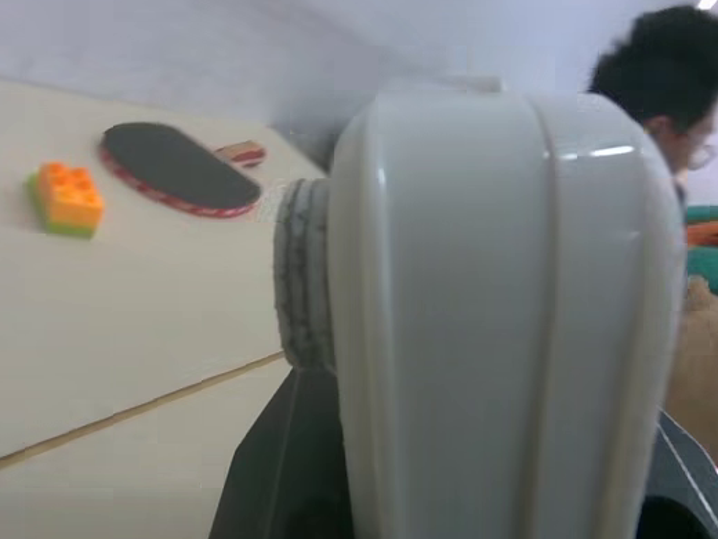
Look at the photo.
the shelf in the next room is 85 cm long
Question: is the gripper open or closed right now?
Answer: it looks open, around the white object

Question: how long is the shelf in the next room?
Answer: the shelf in the next room is 85 cm long.

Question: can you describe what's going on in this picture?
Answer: a big glossy white object with a ridged grey knob-like part on its side fills much of the view, right up close to the camera. behind it is a pale surface with a few small things on it, and a person with dark curly hair is partly visible at the right edge. the shot is tilted and a bit blurry.

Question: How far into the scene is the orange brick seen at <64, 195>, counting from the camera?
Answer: Around 33.8 centimeters.

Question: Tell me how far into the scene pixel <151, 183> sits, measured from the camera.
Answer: Approximately 42.9 centimeters.

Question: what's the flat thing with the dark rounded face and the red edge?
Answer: a table tennis paddle

